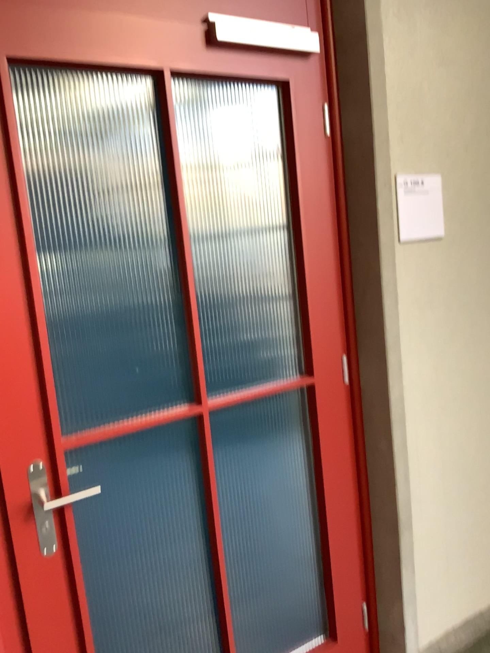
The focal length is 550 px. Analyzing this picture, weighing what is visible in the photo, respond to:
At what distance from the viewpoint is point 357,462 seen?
188 cm

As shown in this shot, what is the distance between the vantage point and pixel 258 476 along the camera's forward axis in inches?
64.7

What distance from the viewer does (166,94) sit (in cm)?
140

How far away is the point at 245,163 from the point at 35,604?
140cm

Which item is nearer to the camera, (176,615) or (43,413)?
(43,413)

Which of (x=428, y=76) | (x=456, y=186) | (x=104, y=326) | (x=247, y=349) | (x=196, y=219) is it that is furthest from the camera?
(x=456, y=186)

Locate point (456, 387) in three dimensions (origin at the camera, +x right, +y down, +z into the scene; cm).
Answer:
(76, 23, 199)

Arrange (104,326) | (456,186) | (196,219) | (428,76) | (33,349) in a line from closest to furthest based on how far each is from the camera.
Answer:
(33,349), (104,326), (196,219), (428,76), (456,186)

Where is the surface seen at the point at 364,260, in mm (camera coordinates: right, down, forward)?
(373, -202, 1719)

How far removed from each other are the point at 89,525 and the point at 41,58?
112 cm

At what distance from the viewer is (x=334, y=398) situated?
176cm

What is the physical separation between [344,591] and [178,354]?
1020mm

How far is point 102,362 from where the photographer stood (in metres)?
1.39

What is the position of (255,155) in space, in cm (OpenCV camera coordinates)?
(3, -59, 193)

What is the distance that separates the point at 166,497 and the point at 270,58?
126 centimetres

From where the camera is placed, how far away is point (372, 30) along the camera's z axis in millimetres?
1618

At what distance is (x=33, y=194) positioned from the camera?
126cm

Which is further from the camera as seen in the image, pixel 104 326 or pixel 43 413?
pixel 104 326

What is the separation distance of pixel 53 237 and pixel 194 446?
671 mm

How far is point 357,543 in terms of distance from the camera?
187cm

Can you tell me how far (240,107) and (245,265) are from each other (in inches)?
23.5

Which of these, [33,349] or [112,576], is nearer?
[33,349]

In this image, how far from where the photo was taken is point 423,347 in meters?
1.88
